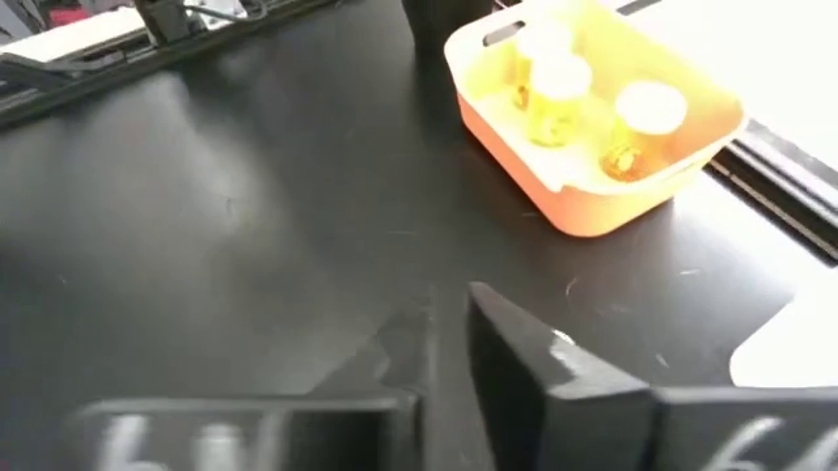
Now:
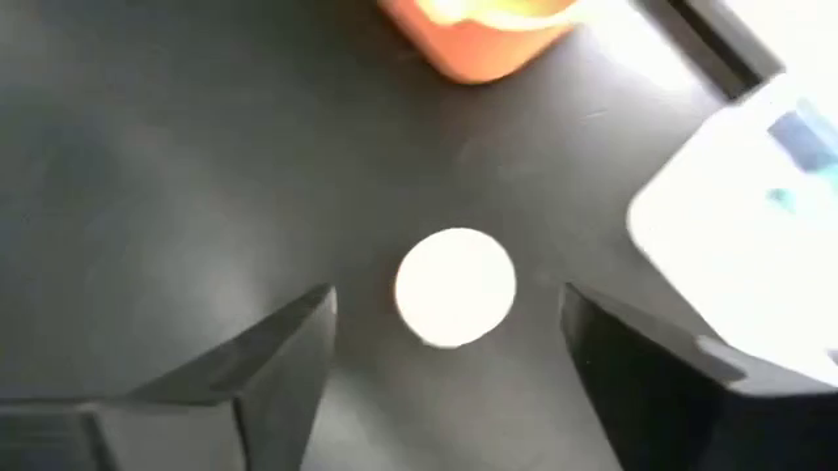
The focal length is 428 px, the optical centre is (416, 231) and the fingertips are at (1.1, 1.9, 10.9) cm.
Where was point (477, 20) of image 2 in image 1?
[573, 186]
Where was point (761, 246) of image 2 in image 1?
out of view
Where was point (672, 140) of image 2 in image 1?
[769, 304]
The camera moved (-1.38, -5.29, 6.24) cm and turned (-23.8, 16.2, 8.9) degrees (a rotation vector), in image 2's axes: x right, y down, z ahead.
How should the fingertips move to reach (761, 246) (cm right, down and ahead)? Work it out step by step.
In image 1: out of view, so can't triangulate
Estimated depth ~ 24.8 cm
Right of the camera ~ 20.3 cm
Down from the camera ~ 0.9 cm
From the fingertips = (right, down, depth) - fingertips = (20.3, 0.9, 24.8) - (1.1, 1.9, 10.9) = (19.2, -1.0, 13.9) cm
Between the fingers? no
